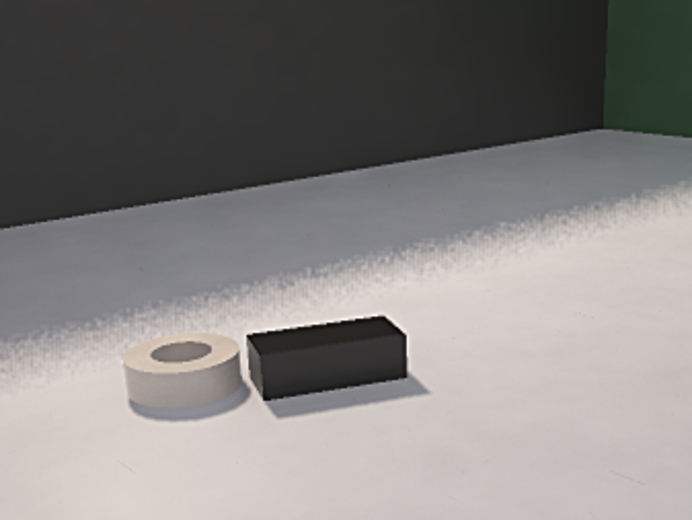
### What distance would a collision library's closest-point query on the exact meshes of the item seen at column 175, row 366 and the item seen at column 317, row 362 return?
around 0.4 cm

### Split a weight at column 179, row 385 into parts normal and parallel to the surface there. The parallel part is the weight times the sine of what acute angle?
around 90°

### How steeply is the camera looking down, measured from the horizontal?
around 15°

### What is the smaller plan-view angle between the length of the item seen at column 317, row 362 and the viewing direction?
around 74°

